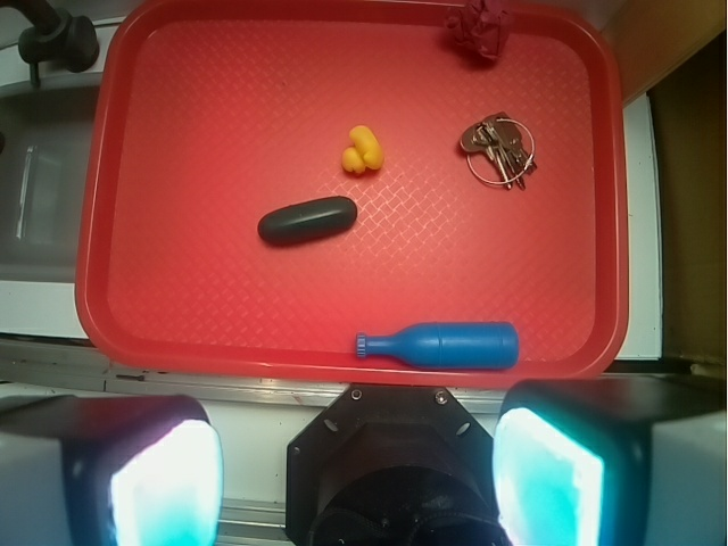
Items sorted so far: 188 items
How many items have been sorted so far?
188 items
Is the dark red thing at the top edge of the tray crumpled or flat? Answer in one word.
Crumpled
Depth of pixel (453, 342) from the viewer in millimetres?
272
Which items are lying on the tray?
Keys, a blue bottle-shaped object, a dark oblong object, a small yellow object and a crumpled dark red piece
Looking from the camera, how much further away is the red tray at pixel (204, 137) than the blue bottle-shaped pin at pixel (441, 344) in millimetres?
47
Tell me if the plastic pickle at pixel (306, 220) is beyond 400 mm from the camera.
Nope
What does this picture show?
A robot gripper's view looking down at a red tray with a few small objects spread out on it.
Need depth of the yellow duck at pixel (362, 150) from the camera. In millimetres, please.
304
